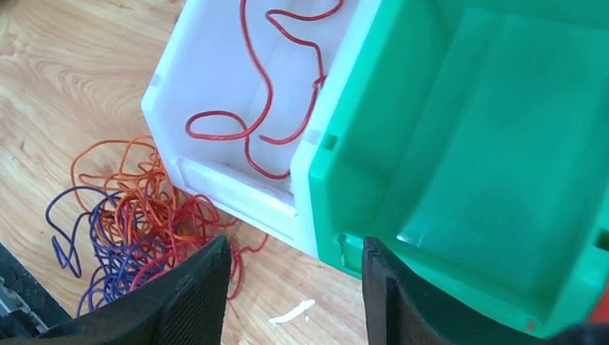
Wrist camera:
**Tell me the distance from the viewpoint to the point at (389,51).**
20.9 cm

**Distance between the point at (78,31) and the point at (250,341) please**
34.5 cm

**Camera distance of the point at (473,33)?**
26.4 cm

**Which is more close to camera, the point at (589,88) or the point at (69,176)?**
the point at (589,88)

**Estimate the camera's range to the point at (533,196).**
23.1 cm

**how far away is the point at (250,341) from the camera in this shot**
28.9 cm

